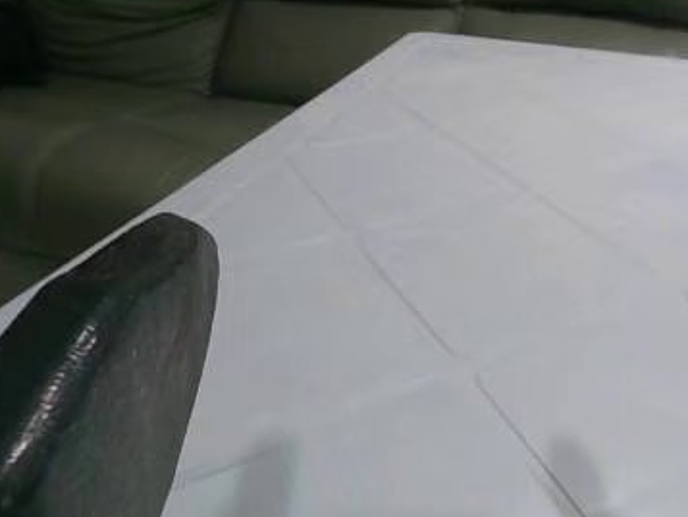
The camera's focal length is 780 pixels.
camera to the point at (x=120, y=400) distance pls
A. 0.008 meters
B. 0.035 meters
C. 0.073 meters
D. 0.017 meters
C. 0.073 meters
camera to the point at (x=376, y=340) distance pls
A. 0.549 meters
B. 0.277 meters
B. 0.277 meters
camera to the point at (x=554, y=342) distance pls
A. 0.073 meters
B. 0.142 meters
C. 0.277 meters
C. 0.277 meters
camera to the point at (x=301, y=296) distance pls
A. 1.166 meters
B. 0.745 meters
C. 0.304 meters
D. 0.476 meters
C. 0.304 meters
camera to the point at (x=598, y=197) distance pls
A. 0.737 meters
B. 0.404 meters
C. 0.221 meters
B. 0.404 meters
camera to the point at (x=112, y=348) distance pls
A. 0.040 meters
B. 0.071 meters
B. 0.071 meters
